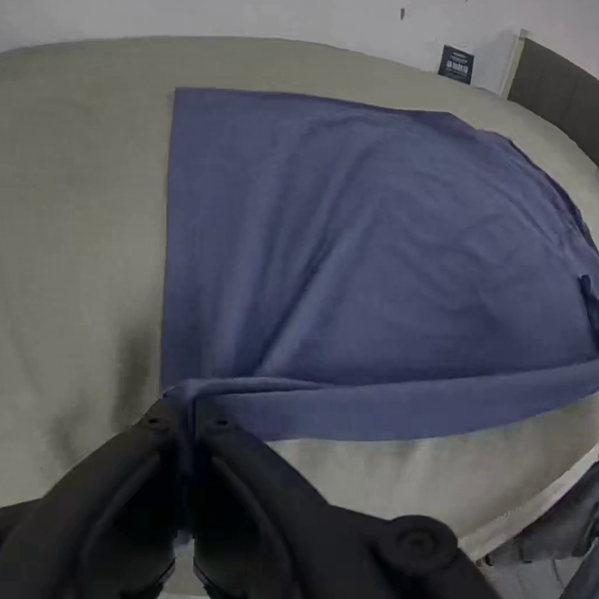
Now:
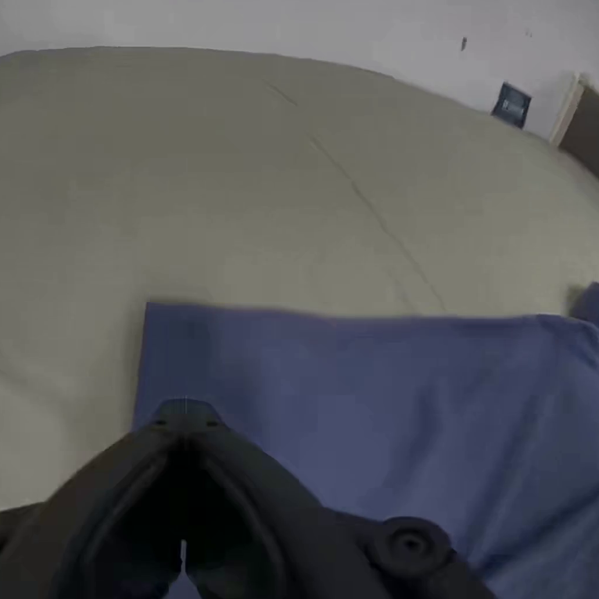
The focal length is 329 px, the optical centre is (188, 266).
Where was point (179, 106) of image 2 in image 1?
[161, 65]
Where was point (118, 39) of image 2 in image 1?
[105, 33]
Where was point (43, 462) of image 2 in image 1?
[91, 195]
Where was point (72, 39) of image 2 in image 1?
[66, 35]
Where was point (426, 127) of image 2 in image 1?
[357, 72]
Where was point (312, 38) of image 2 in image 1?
[266, 21]
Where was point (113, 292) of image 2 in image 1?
[130, 134]
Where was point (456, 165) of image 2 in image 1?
[377, 90]
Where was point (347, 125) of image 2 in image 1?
[286, 70]
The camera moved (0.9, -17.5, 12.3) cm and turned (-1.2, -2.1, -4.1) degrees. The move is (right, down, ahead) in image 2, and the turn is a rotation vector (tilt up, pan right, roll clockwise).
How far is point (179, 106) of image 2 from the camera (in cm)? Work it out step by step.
In image 1: (161, 65)
Lens distortion: too large to triangulate
Depth ≈ 42.0 cm
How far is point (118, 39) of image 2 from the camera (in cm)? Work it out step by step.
In image 1: (105, 33)
Lens distortion: too large to triangulate
Depth ≈ 76.7 cm
